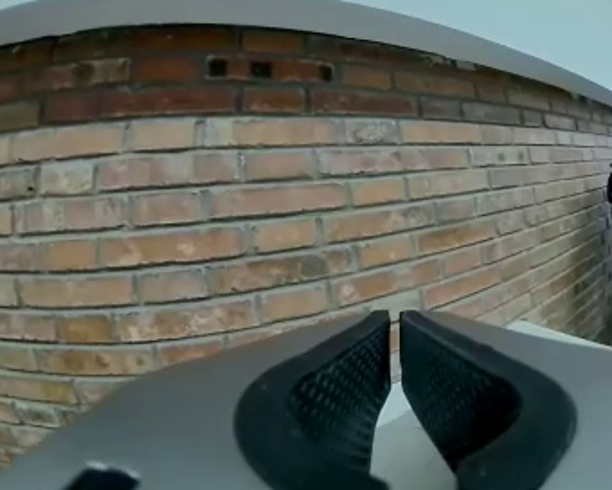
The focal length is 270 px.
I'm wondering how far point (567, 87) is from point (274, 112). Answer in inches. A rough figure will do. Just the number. 35
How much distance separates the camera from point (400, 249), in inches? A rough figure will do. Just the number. 20
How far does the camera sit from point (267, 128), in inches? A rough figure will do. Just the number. 17
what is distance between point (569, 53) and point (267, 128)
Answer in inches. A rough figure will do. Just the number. 33
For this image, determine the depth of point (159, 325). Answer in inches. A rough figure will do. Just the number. 17
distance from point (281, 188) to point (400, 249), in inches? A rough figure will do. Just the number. 10
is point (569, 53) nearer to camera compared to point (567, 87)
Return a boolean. true
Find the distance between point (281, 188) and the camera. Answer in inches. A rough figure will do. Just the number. 18
